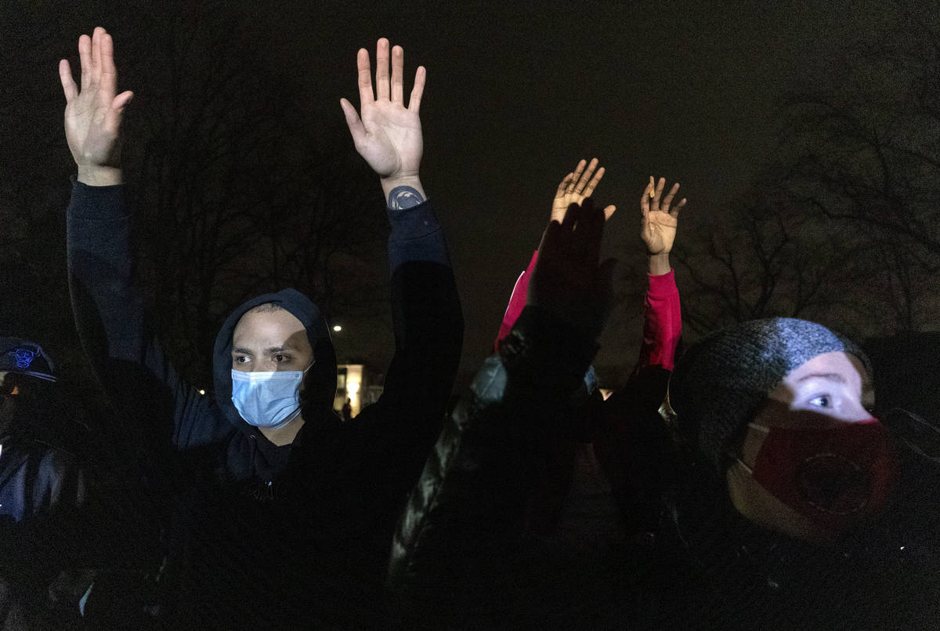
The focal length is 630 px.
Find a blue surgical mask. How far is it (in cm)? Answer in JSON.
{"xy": [267, 397], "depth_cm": 106.7}
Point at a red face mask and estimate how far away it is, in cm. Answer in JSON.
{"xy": [829, 471], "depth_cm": 82.1}
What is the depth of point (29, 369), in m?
1.444
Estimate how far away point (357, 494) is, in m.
0.985
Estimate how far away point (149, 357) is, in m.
1.064
